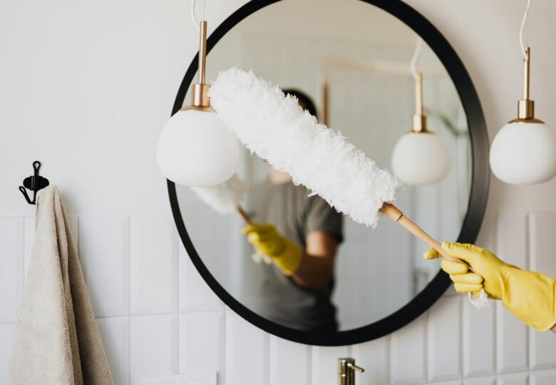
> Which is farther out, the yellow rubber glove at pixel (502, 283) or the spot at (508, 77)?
The spot at (508, 77)
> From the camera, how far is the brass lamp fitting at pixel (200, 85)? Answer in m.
About 1.27 metres
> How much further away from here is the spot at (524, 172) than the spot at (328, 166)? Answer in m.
About 0.23 metres
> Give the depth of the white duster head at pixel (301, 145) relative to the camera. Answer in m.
About 1.26 metres
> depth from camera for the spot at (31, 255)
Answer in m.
About 1.43 metres
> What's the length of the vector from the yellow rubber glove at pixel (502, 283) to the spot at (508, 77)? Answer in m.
About 0.57 metres
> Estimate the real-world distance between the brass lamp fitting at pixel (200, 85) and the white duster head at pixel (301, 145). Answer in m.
About 0.18 metres
